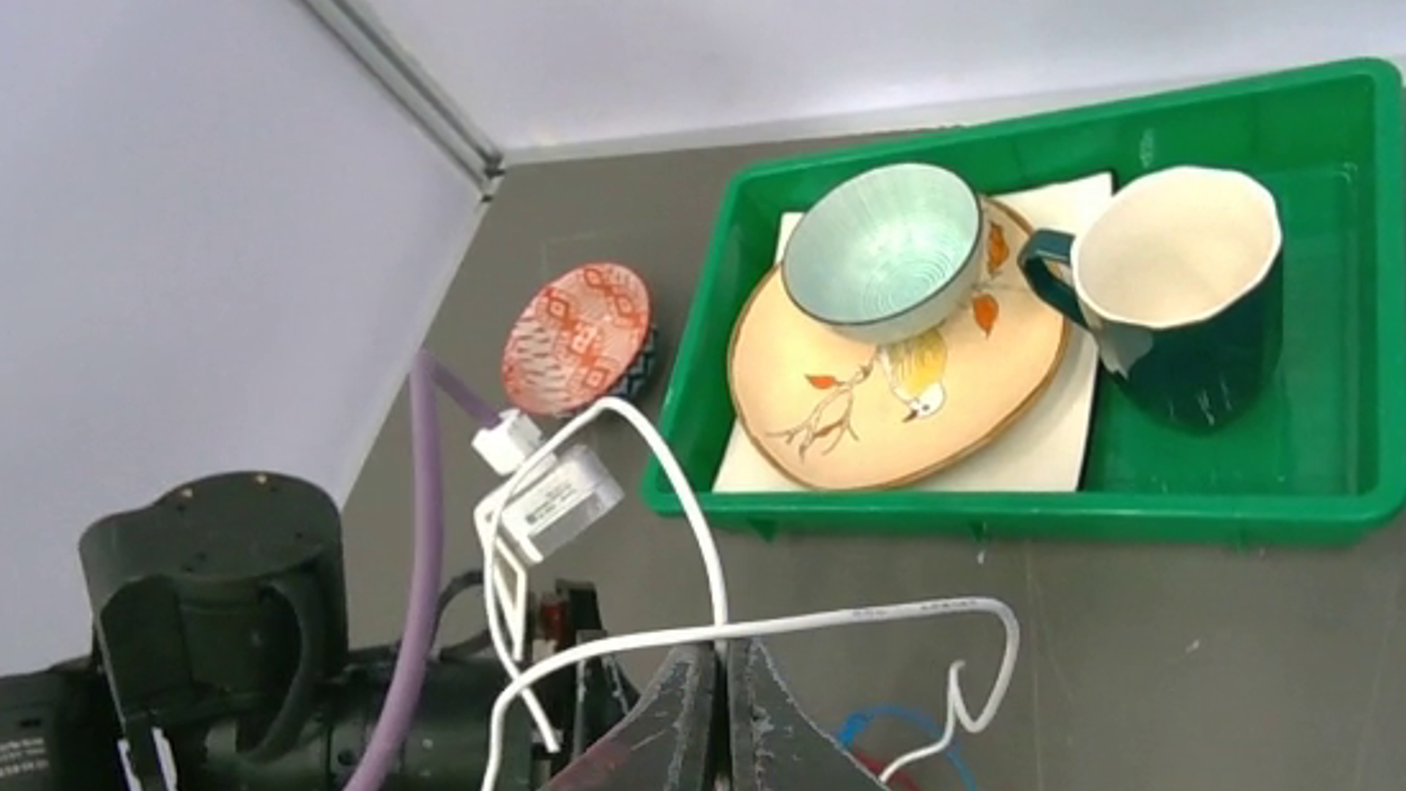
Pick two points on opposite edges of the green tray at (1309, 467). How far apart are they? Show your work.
Physical span ≈ 36.8 cm
Edges: (690, 316), (1404, 299)
Span in the image = sqrt((1404 - 690)^2 + (316 - 299)^2) = 714 px
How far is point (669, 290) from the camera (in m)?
0.72
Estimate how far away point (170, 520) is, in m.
0.31
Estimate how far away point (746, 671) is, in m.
0.12
